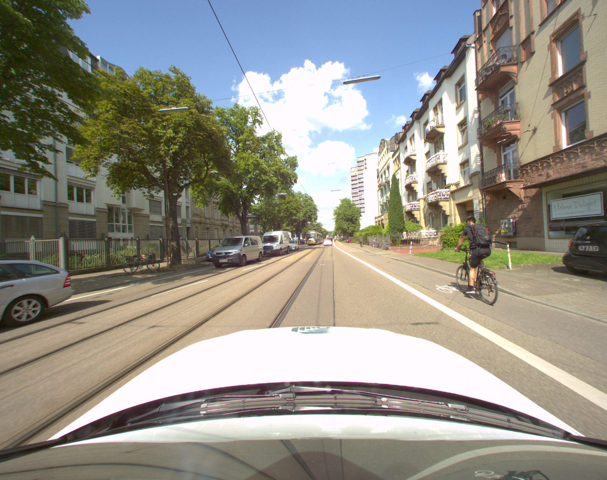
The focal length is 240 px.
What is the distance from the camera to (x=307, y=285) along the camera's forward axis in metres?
7.77

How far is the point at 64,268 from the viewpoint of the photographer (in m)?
6.09

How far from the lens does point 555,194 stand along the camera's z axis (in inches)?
484

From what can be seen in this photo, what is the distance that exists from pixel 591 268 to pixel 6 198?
28.7 meters

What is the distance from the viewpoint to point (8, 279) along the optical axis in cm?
532

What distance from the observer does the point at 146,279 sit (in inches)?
476

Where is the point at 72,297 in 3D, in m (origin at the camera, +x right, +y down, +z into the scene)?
(-5.75, 1.41, 6.05)

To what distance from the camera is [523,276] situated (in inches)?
286

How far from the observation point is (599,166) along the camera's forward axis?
9029 mm

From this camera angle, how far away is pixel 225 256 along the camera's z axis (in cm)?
1447

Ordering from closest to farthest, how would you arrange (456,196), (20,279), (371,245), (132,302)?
(20,279) < (132,302) < (456,196) < (371,245)

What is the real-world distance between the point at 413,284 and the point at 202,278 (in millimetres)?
8256

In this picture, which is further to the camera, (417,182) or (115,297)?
(417,182)

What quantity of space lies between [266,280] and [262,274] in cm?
178

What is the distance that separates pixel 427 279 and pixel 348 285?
2.93 m

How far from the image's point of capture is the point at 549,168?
12143 millimetres

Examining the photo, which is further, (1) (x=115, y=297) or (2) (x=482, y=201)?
(2) (x=482, y=201)

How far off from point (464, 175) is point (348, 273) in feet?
57.5

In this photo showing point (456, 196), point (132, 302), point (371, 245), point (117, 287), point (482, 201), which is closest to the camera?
point (132, 302)

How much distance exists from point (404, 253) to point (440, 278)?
9.63 metres

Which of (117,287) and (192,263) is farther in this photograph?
(192,263)

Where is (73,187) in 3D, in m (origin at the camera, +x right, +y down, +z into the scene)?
(-20.47, -4.60, 21.52)

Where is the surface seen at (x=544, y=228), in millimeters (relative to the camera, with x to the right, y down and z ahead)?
(13078, -592, 12664)
